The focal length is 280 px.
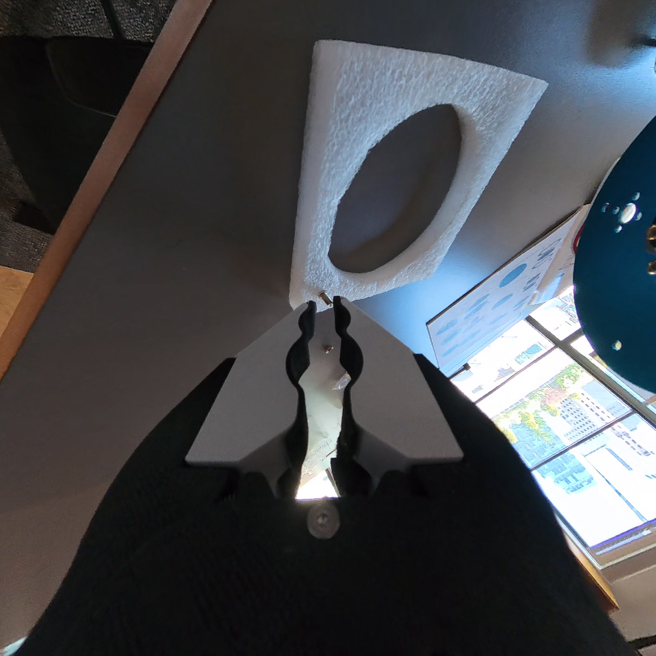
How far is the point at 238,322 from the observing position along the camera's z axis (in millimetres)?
163

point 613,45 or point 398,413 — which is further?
point 613,45

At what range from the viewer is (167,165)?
0.091m

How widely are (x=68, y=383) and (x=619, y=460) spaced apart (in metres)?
3.877

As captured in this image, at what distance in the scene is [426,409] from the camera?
7.6cm

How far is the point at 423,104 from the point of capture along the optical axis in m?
0.108

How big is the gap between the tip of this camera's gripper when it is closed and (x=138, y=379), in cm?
11.3

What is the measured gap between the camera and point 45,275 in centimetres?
9.8

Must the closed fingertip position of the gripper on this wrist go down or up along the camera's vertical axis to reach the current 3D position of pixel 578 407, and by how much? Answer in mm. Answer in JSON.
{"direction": "down", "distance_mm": 806}

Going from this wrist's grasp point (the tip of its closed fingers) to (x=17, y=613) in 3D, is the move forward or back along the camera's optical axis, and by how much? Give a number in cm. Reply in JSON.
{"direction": "forward", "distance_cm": 19.2}

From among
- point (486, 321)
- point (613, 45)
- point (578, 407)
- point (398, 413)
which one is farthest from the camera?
point (578, 407)

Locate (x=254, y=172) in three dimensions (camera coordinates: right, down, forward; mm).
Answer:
(-28, -60, 106)

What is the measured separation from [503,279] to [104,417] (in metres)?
0.425

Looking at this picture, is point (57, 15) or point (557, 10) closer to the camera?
point (557, 10)

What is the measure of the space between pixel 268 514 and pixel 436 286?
0.259m

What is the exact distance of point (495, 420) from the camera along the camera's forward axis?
315.6cm

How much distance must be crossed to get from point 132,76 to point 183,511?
25.9 cm

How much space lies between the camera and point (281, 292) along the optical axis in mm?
163

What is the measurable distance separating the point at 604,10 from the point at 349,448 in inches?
9.15

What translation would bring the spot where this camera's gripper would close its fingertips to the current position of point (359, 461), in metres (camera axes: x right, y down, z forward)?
(0.010, 0.049, -0.079)

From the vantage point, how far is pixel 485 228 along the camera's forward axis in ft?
0.763

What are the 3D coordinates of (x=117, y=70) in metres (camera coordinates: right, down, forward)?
(-0.142, -0.174, 0.186)

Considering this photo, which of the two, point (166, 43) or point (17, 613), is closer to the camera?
point (166, 43)

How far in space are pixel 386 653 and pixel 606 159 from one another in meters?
0.382

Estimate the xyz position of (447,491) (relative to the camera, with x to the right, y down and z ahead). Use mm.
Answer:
(25, 34, 58)

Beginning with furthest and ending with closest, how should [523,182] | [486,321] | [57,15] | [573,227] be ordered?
[57,15]
[486,321]
[573,227]
[523,182]

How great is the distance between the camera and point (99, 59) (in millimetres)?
188
